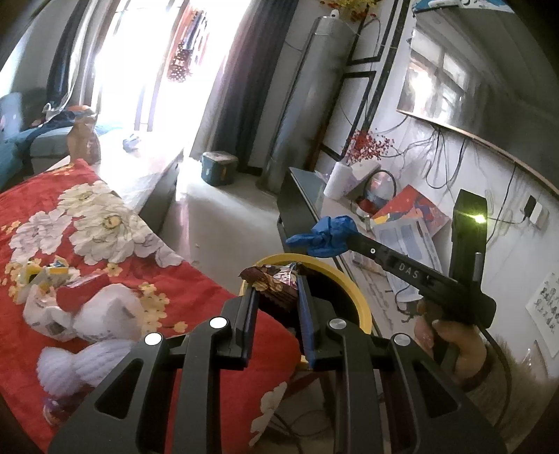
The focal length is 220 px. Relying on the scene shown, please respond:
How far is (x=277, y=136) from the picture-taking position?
5.852 ft

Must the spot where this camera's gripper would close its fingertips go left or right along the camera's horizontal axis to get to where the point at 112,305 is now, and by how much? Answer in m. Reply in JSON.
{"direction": "left", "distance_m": 0.142}

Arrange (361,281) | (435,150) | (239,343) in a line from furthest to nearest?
(435,150), (361,281), (239,343)

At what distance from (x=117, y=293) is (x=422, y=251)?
0.86 metres

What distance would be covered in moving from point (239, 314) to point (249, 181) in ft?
6.86

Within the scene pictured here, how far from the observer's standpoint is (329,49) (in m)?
1.30

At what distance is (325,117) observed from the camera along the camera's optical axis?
1.74m

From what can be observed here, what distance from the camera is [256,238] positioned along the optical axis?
1.39m

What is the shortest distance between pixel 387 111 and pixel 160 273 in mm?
1390

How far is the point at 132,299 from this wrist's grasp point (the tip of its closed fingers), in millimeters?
144

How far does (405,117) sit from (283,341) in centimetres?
122.1

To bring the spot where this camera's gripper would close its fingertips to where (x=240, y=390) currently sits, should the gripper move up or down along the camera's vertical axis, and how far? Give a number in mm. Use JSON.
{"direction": "down", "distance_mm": 132}

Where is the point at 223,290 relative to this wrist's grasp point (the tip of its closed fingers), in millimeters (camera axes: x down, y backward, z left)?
(50, -155, 77)

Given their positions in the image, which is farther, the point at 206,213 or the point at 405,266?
the point at 206,213

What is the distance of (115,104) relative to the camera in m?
1.64

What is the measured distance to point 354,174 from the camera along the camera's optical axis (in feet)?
3.85

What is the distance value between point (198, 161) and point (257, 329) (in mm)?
2055

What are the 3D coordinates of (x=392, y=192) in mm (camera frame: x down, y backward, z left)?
(-190, -974, -583)

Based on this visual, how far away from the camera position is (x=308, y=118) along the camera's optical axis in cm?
165.9

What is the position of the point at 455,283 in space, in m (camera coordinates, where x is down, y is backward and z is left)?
(0.042, -0.120, -0.138)

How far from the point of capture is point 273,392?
0.609ft

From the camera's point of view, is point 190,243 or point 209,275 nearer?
point 209,275

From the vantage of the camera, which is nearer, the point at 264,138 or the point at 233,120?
the point at 233,120

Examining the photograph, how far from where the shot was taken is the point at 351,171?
105.7cm

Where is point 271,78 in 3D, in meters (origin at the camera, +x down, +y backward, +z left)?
(-1.413, -1.644, 0.061)

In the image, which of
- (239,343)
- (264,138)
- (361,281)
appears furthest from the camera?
(264,138)

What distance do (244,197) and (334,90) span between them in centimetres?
127.0
